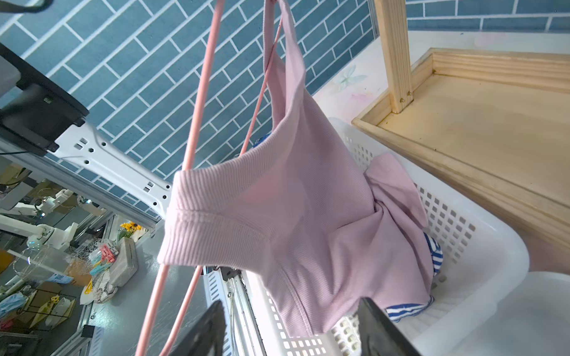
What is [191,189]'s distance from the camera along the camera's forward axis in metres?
0.10

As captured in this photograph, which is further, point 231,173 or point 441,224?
point 441,224

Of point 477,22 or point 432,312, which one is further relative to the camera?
point 477,22

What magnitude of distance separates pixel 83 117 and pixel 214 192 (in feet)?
1.16

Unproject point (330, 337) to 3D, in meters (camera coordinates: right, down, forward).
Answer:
(0.064, 0.210, 0.289)

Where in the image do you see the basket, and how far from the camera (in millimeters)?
(516, 252), 179 millimeters

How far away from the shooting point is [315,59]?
2.388ft

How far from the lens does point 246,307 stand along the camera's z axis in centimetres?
38.4

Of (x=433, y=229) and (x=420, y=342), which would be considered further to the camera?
(x=433, y=229)

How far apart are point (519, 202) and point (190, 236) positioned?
1.154 feet

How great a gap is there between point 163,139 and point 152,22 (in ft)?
0.89

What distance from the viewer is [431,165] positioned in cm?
33.5

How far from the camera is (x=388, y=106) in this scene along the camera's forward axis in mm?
474

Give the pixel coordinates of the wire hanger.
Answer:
(199,93)

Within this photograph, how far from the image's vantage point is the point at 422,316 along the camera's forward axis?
0.825ft

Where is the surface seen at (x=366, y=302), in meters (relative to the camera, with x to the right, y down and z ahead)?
(0.034, 0.049, 0.086)

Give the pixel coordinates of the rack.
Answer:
(486,129)

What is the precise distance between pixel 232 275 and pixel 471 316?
1.255 feet

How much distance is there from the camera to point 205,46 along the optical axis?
1.901 feet

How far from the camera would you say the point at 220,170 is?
109mm
